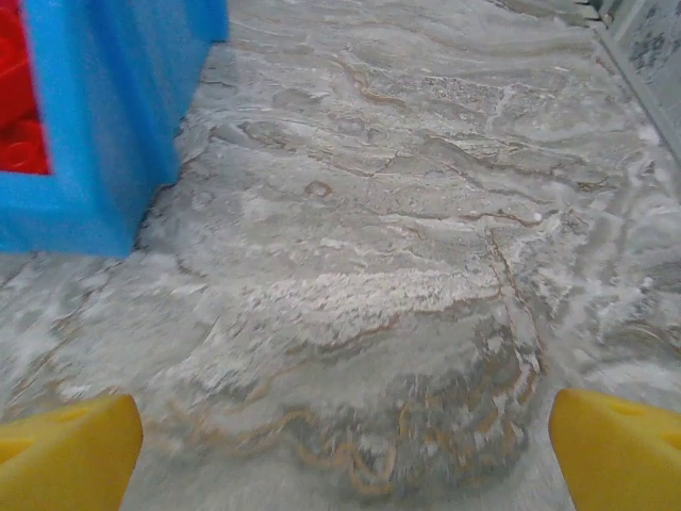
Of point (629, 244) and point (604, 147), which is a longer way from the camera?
point (604, 147)
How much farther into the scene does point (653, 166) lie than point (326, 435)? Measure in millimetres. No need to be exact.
101
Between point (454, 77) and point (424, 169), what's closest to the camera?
point (424, 169)
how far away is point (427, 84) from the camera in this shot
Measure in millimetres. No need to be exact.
290
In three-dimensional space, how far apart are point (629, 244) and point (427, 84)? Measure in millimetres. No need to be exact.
163
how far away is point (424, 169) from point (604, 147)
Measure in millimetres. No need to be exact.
128
